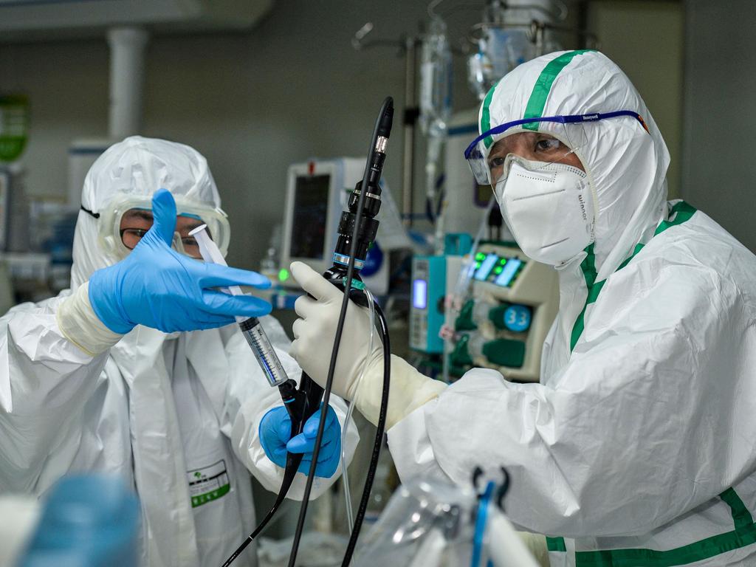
distance camera the blue nitrile glove at column 169, row 284
(1) 1.820 metres
(2) 0.712 metres
(3) 1.138 metres
3

Let me know the depth of the syringe at column 245, row 322.
(1) 2.405 metres
(2) 1.669 metres
(3) 1.158 metres
3

Find the depth of the clear plastic tube at column 350, row 412.
(1) 0.351 metres
(2) 0.632 metres
(3) 0.195 metres
(4) 1.139 metres
4

Going by depth from the camera, is the infusion pump at column 506, row 313 the nearer one relative to pixel column 441, row 468?
(1) No
(2) Yes
1

